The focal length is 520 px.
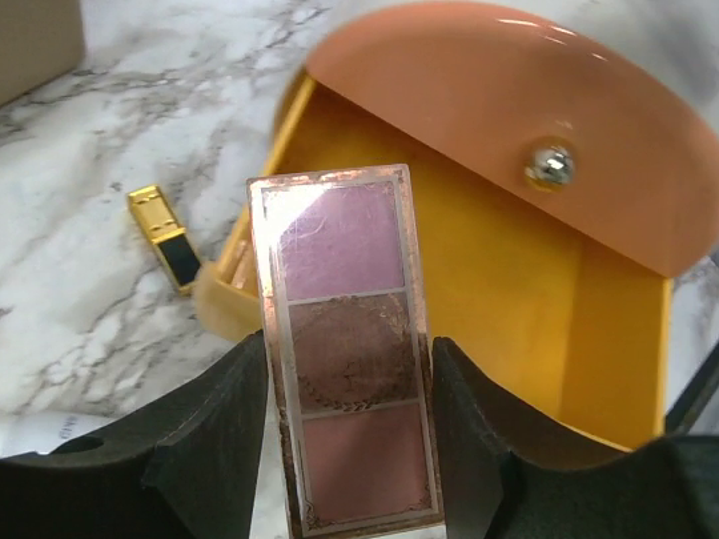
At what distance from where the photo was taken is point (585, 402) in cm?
29.3

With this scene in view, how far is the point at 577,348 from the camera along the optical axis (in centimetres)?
31.9

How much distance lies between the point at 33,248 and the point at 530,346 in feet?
1.05

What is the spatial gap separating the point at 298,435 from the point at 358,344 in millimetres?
30

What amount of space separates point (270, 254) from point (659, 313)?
0.22 metres

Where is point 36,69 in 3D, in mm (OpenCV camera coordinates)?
(-211, -130, 347)

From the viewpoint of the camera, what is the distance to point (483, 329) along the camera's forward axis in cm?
31.1

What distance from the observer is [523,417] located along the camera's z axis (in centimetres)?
8.6

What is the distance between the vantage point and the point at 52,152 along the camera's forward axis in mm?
361

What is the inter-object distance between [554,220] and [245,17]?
1.007 feet

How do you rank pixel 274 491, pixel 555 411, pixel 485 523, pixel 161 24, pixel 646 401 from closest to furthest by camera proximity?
pixel 485 523
pixel 646 401
pixel 555 411
pixel 274 491
pixel 161 24

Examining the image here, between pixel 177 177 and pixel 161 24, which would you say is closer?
pixel 177 177

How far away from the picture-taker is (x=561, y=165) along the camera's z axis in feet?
0.69

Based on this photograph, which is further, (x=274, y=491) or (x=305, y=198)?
(x=274, y=491)

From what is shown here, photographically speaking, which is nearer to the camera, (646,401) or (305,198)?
(305,198)

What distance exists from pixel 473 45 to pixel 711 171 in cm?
10.9

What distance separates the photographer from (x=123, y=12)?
0.41 metres

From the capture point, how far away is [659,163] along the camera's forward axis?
0.682 feet

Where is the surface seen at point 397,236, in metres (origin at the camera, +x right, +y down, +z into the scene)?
(0.011, -0.010, 0.153)

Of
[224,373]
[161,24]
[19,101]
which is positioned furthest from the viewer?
[161,24]

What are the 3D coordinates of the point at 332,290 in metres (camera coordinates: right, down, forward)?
(-0.008, 0.006, 0.150)

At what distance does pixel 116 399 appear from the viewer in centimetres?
32.5

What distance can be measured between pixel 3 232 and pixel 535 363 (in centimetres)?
34.4
